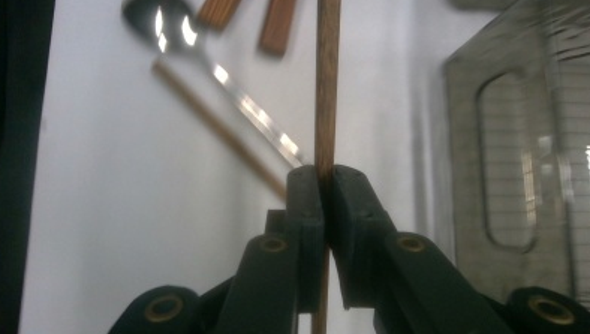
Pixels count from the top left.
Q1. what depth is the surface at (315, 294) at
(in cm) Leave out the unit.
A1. 7.4

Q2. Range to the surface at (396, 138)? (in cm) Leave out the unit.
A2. 20.1

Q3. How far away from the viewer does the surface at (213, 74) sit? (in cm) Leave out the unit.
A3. 19.2

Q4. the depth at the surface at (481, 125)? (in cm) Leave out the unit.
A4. 17.3

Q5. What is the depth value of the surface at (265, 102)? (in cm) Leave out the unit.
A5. 19.4

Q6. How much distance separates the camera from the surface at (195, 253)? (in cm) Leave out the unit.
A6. 18.0

